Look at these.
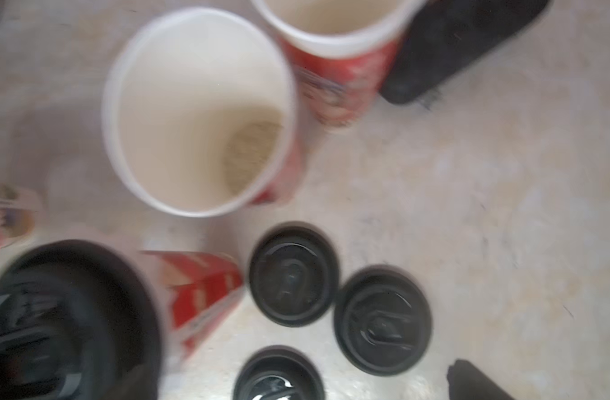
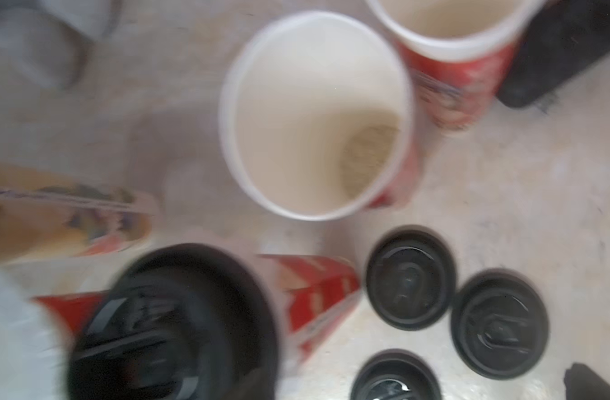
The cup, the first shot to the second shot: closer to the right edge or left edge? right edge
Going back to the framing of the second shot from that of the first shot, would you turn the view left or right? left
